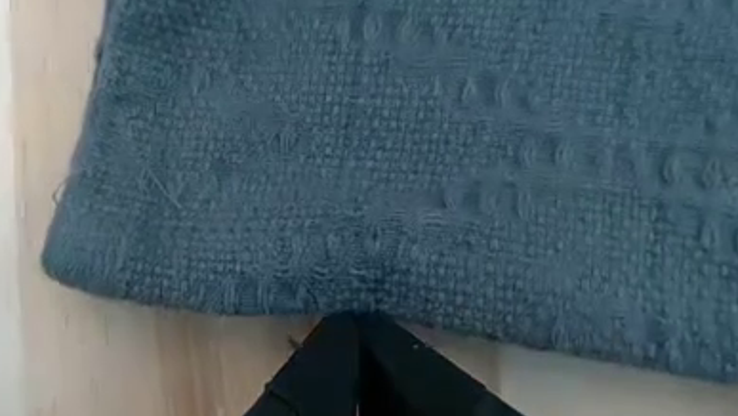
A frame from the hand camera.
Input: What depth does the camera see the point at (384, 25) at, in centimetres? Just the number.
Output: 11.3
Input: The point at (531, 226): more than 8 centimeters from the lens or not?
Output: Yes.
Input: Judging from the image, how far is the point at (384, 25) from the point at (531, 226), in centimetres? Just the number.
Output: 4.3
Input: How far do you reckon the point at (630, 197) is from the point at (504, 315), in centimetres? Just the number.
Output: 2.9
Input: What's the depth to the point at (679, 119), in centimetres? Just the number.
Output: 11.2
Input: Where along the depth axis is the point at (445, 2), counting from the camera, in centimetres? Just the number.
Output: 11.4
